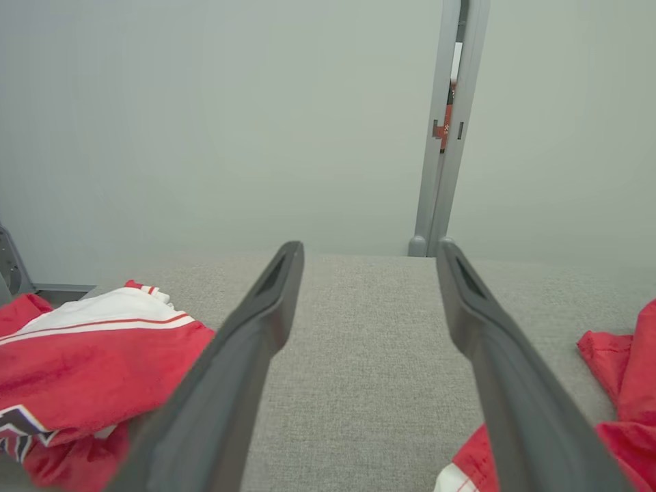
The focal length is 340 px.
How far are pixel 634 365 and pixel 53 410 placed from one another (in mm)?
368

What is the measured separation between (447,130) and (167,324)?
60.3cm

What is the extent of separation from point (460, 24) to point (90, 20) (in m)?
0.666

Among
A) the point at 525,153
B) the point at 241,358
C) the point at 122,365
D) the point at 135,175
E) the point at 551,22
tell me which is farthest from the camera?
the point at 135,175

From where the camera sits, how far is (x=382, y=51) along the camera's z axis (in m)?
0.592

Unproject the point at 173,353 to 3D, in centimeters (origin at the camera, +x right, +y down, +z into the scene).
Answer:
(-11.3, 7.9, 25.6)

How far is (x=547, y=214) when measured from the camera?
0.716 m

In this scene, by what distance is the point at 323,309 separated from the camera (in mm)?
333

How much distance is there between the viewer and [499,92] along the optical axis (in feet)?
1.992

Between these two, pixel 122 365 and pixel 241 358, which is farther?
pixel 122 365

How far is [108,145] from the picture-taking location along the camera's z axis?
707 mm

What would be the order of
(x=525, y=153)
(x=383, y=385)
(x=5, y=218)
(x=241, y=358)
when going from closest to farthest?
(x=241, y=358)
(x=383, y=385)
(x=525, y=153)
(x=5, y=218)

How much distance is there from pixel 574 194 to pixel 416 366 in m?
0.670

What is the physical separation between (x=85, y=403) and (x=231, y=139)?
0.588m

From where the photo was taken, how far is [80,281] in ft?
2.882

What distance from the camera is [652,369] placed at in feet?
0.695

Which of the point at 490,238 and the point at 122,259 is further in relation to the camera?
the point at 122,259

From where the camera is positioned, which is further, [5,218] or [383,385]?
[5,218]

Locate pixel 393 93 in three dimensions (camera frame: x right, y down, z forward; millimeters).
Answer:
(127, -294, 623)

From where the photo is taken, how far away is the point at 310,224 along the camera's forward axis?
767 mm

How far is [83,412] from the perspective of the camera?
0.597 feet

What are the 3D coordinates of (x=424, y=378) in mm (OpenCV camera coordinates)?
(75, 103, 257)

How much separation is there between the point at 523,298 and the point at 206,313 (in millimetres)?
329
